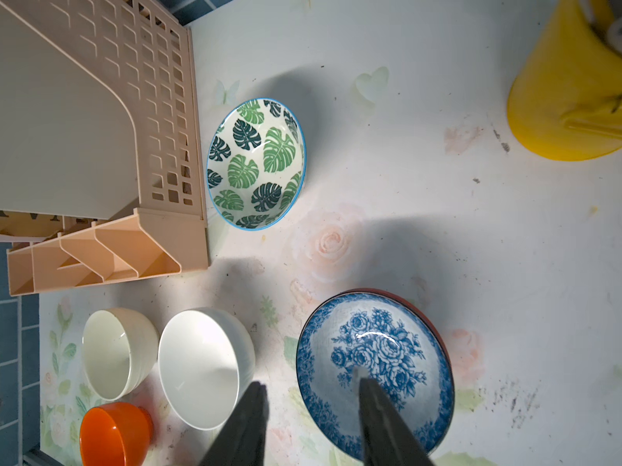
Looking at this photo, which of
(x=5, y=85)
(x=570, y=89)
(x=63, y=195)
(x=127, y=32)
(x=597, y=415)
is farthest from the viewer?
(x=127, y=32)

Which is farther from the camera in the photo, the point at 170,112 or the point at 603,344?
the point at 170,112

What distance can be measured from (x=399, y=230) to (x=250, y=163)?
0.188 metres

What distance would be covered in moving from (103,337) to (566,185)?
0.575 m

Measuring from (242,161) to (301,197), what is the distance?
8.3 centimetres

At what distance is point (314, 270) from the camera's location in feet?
0.971

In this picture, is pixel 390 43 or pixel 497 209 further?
pixel 390 43

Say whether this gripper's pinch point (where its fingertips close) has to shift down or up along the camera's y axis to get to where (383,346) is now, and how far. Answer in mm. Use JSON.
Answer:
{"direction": "down", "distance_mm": 43}

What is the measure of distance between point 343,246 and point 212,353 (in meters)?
0.213

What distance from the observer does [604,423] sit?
198mm

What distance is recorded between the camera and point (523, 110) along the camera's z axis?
19.8 cm

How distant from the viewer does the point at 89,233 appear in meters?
0.324

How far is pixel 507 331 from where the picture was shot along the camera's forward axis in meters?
0.224

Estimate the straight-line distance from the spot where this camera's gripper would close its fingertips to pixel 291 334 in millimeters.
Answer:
220

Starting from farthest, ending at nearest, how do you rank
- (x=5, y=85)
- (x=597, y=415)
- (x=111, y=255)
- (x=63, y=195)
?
1. (x=111, y=255)
2. (x=63, y=195)
3. (x=5, y=85)
4. (x=597, y=415)

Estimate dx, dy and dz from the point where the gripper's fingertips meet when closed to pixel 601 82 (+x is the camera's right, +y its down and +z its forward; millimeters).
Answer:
(139, -121, 36)

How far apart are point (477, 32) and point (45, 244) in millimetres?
586

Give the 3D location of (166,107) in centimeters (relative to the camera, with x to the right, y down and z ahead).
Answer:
(-18.4, -14.9, 33.5)

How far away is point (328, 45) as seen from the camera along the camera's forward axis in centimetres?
30.2

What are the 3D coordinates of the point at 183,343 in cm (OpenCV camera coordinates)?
(-15.4, 12.5, 31.0)

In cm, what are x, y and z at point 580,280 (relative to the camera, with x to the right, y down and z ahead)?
(21.0, 3.5, 20.8)

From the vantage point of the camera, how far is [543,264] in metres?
0.217

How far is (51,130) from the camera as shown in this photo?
10.11 inches

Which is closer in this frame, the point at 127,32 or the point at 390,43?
the point at 390,43

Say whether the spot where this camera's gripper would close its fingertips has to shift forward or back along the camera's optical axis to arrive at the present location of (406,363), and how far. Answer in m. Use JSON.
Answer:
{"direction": "forward", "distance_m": 0.131}

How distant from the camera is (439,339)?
7.22 inches

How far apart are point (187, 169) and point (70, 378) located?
48.8 cm
